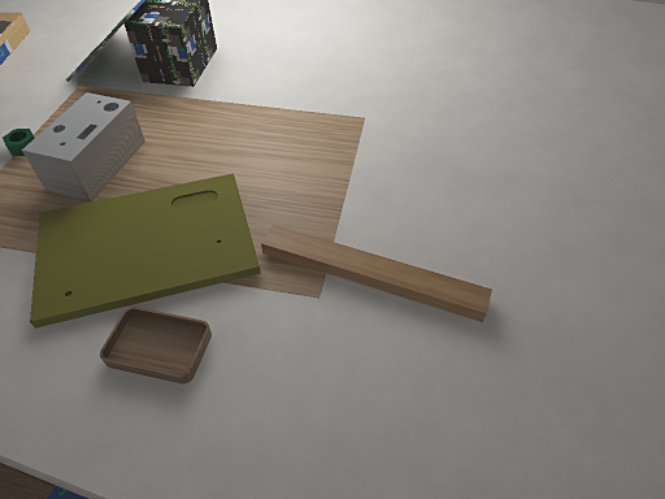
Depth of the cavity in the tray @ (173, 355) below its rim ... 1cm
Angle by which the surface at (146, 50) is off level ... 90°
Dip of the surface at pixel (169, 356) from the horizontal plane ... 0°
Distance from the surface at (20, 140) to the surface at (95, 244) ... 21cm
